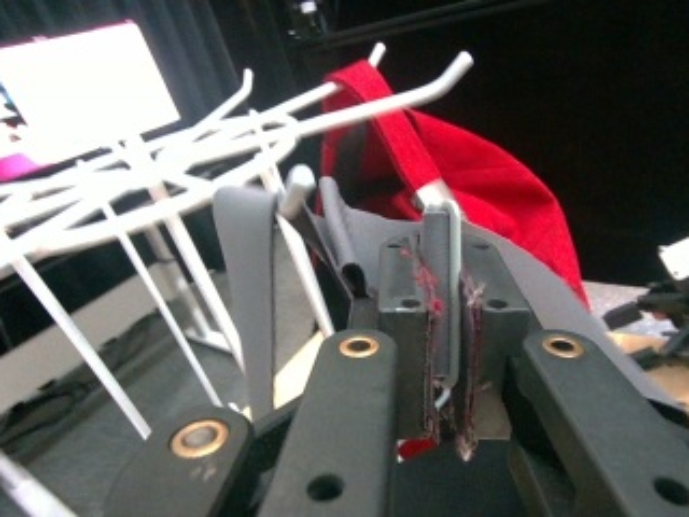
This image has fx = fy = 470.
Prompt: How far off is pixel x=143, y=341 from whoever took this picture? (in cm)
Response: Roughly 216.6 centimeters

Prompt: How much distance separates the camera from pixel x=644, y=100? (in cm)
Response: Roughly 103.8 centimeters

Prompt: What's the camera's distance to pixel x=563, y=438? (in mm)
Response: Roughly 58 millimeters

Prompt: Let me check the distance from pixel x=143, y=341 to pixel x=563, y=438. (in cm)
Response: Roughly 232.4 centimeters

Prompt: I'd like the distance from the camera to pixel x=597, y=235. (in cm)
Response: Roughly 126.3 centimeters

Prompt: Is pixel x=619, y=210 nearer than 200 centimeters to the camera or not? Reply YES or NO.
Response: YES

